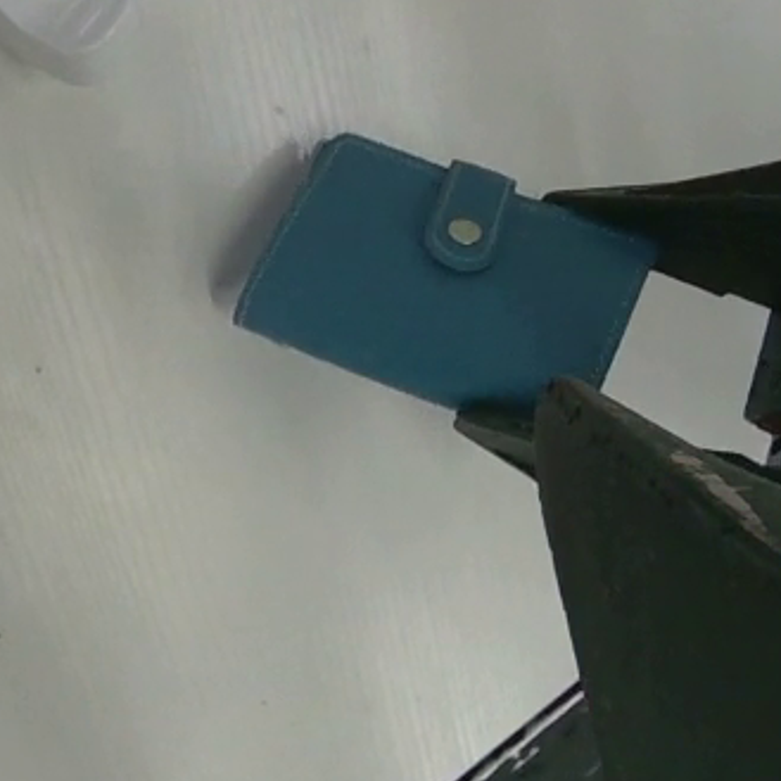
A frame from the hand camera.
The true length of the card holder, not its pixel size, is 103 mm.
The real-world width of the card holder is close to 71 mm.
